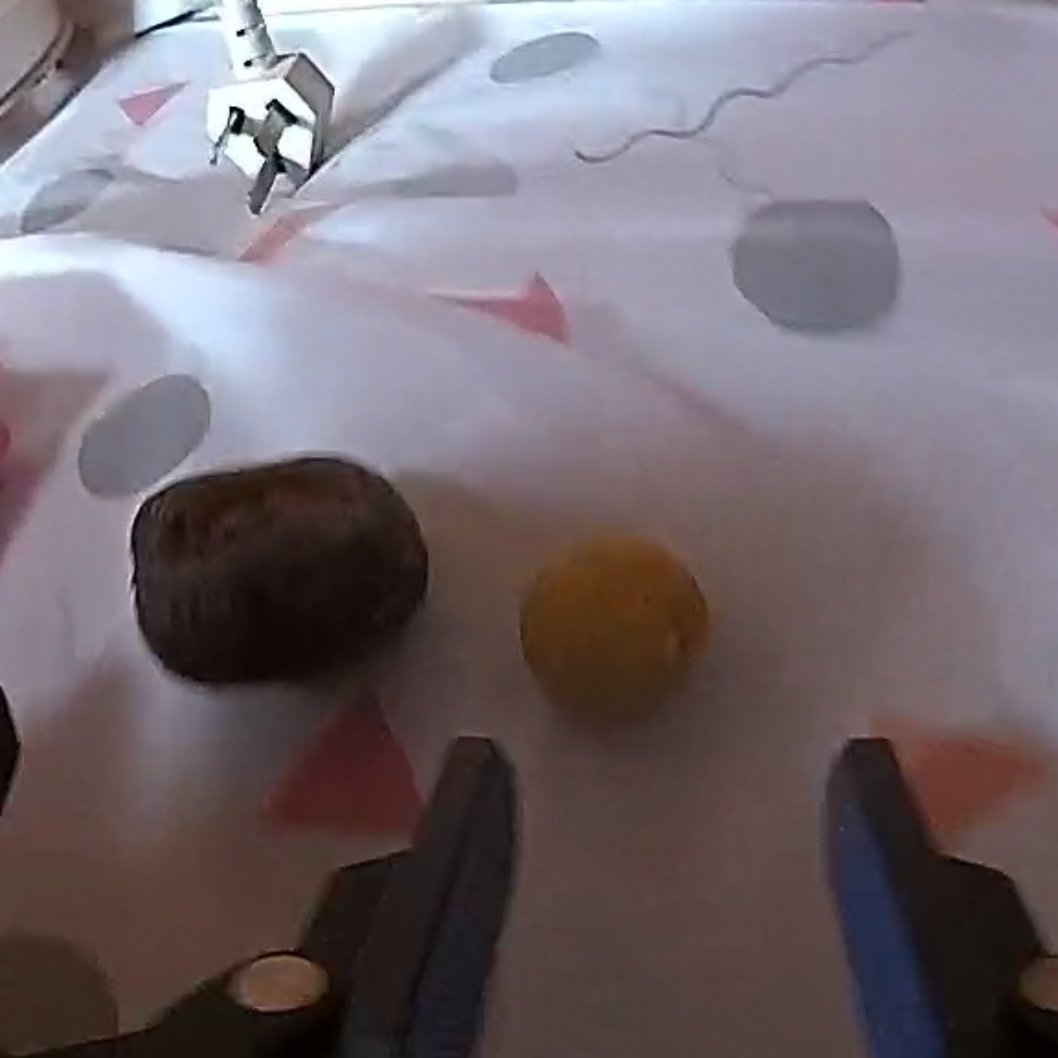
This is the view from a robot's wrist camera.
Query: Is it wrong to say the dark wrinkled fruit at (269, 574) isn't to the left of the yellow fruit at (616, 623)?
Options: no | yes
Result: yes
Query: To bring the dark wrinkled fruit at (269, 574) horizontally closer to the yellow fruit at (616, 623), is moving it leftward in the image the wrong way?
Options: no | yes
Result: yes
